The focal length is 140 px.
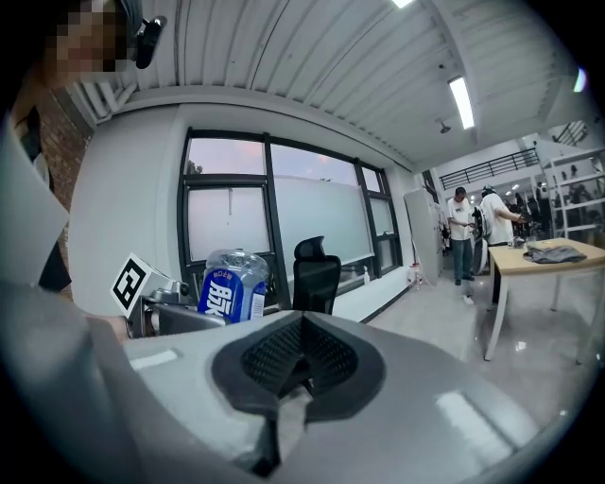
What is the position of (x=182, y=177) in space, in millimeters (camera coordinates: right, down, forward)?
(-1159, -617, 1071)

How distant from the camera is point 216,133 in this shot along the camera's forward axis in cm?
129.9

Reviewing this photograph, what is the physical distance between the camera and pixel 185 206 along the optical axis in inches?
43.34

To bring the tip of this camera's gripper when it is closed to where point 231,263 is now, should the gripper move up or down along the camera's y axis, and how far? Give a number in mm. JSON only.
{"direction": "up", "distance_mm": 29}

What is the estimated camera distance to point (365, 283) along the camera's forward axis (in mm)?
2070

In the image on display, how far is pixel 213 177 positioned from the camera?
1228mm

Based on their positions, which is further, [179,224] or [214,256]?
[179,224]

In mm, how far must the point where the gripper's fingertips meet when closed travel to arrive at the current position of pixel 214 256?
105

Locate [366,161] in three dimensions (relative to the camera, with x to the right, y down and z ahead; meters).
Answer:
(1.291, -1.630, 2.554)

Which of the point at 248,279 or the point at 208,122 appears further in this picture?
the point at 208,122

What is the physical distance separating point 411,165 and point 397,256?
263.3cm

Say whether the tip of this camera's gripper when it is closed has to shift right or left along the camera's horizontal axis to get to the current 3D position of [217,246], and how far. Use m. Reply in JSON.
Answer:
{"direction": "left", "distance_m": 0.804}

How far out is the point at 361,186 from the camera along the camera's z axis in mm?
2359

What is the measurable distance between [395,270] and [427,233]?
0.962 metres

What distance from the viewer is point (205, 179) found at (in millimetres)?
1189

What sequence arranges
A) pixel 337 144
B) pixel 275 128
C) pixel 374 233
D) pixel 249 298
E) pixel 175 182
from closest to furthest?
pixel 249 298, pixel 175 182, pixel 275 128, pixel 337 144, pixel 374 233

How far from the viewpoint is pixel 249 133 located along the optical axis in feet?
4.904

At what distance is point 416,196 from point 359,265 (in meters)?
1.830

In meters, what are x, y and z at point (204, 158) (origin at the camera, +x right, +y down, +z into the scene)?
(-1.065, -0.897, 1.240)

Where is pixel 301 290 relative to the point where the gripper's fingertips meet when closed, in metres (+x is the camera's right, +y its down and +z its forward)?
(-0.008, 0.344, 0.997)

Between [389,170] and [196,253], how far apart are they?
3.783 m

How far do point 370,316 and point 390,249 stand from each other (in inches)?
69.77

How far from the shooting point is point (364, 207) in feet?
7.715

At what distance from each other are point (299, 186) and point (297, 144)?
0.701 metres

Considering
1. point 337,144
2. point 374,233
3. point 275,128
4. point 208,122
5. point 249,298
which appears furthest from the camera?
point 374,233

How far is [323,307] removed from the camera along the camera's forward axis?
87.2cm

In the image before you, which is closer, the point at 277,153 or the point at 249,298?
the point at 249,298
